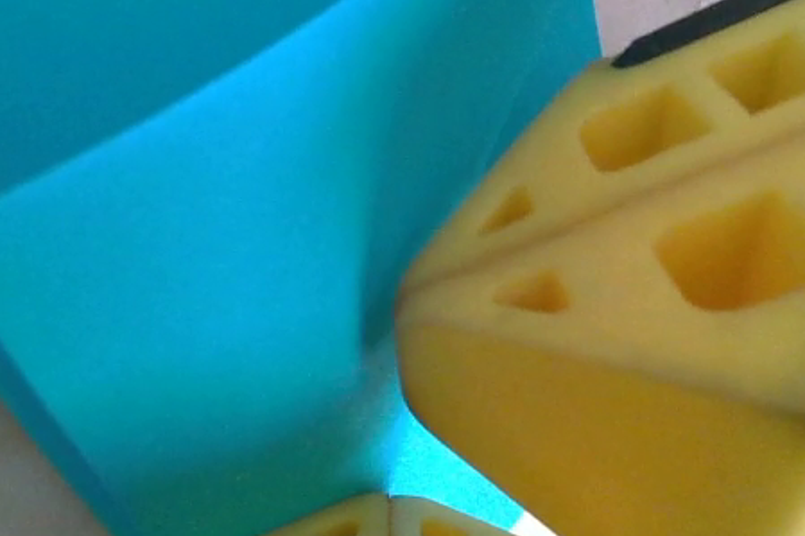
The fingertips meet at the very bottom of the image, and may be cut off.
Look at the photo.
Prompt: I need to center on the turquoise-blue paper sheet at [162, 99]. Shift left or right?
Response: left

